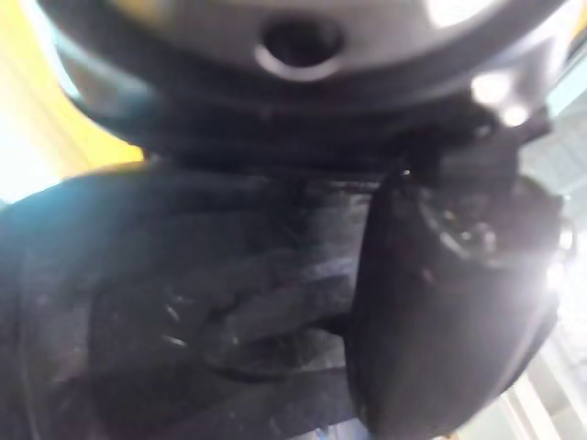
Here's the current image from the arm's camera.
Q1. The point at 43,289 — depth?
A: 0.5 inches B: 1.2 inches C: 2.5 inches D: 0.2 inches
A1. C: 2.5 inches

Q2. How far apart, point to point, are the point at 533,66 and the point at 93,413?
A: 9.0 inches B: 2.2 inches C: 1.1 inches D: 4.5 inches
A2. D: 4.5 inches

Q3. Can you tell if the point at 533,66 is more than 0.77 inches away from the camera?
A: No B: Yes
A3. B: Yes

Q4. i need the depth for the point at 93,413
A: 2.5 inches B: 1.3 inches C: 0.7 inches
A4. A: 2.5 inches

